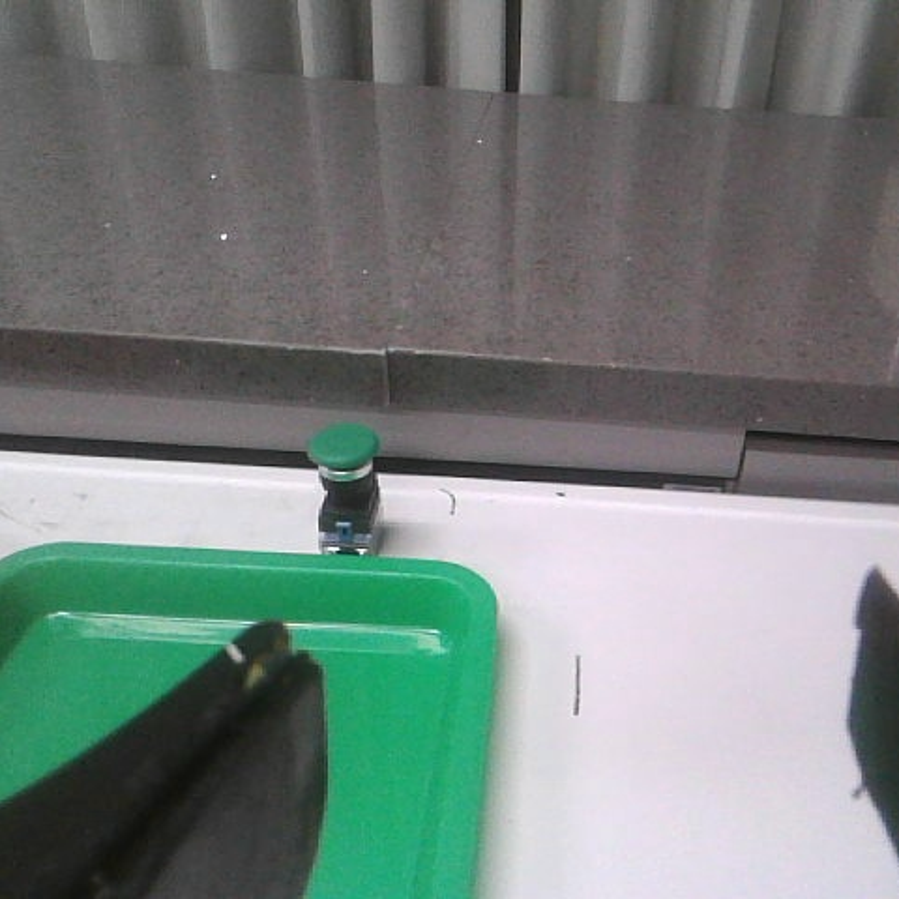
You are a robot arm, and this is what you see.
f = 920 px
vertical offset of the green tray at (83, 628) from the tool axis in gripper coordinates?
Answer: 19cm down
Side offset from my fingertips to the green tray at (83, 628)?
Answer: 25cm to the left
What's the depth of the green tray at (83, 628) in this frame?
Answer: 48cm
